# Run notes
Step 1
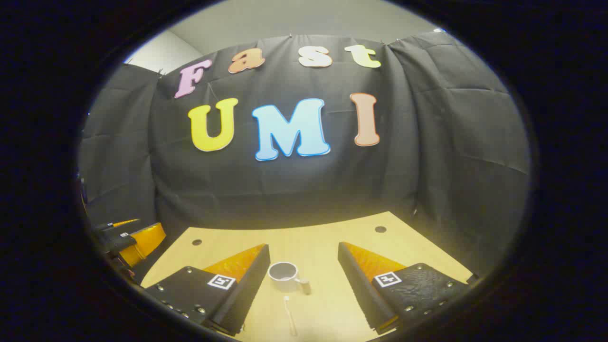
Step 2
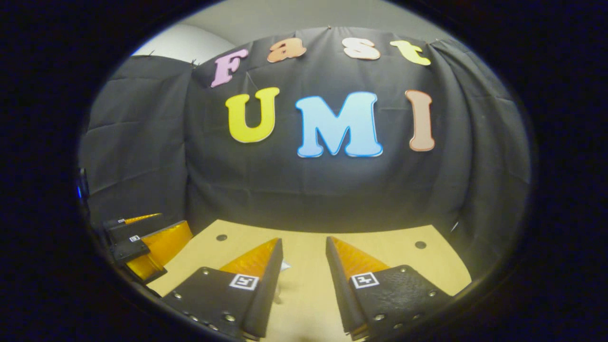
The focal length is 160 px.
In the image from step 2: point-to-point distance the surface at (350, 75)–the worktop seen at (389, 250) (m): 0.873
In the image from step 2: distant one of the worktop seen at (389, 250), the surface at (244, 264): worktop seen at (389, 250)
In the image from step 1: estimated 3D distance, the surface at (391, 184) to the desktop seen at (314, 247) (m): 0.555
